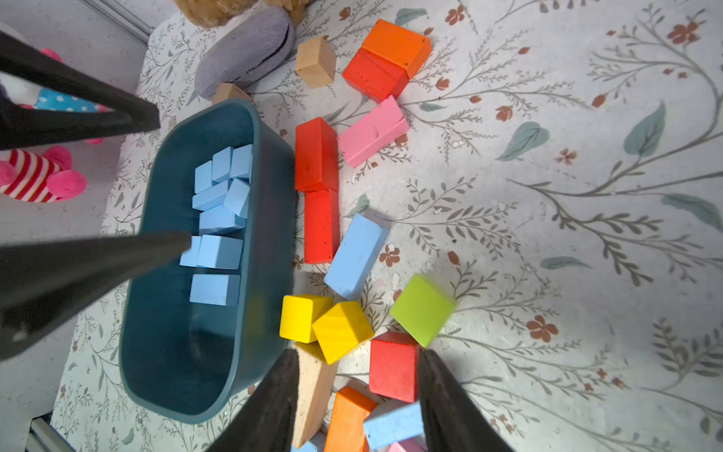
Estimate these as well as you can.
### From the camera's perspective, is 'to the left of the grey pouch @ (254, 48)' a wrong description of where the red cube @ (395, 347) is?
yes

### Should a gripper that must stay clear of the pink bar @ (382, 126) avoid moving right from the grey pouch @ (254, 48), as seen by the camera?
yes

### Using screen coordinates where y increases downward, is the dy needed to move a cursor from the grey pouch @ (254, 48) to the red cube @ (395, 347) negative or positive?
positive

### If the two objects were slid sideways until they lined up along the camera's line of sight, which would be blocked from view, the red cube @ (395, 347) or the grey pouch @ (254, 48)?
the grey pouch

